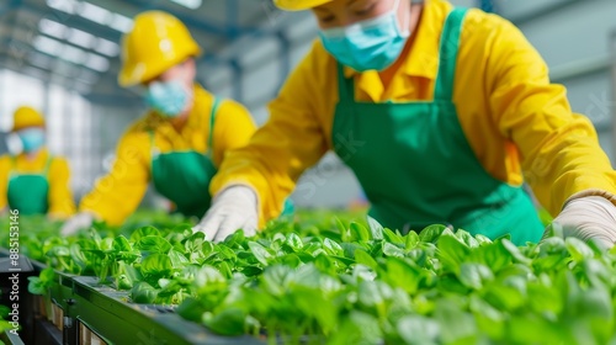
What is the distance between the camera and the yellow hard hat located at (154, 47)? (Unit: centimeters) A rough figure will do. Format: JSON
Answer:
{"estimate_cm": 346}
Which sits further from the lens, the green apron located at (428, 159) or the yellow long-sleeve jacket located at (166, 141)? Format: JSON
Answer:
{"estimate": "yellow long-sleeve jacket"}
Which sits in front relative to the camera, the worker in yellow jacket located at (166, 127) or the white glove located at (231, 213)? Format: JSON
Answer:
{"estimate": "white glove"}
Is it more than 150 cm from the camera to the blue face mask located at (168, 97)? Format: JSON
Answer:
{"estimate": true}
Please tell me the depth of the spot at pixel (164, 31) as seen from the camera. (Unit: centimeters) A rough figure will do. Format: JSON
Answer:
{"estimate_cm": 354}
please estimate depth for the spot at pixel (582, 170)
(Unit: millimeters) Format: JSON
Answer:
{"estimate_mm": 2201}
